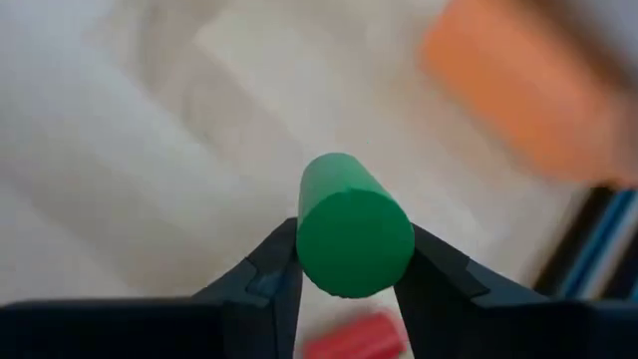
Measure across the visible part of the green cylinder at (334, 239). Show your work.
Actual span ≈ 2.7 cm
Endpoints: (304, 268), (386, 192)
Span in the image = √((386 − 304)² + (268 − 192)²) = 112 px
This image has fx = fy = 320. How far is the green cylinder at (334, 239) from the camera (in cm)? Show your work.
Distance from the camera = focal length × actual span ÷ span in the image = 320 × 2.7 ÷ 112 = 7.7 cm
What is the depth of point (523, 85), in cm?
26.4
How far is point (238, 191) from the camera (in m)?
0.21
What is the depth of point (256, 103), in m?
0.22
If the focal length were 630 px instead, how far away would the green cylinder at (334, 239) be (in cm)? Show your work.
Distance from the camera = focal length × actual span ÷ span in the image = 630 × 2.7 ÷ 112 = 15.2 cm
